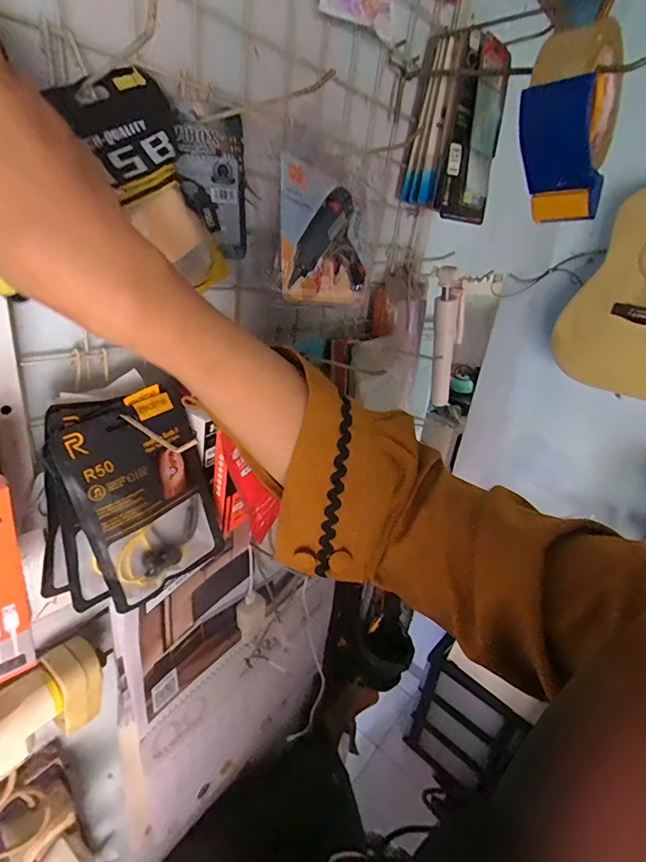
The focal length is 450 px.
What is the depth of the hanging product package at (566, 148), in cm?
43.4
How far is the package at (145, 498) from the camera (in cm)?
34.7
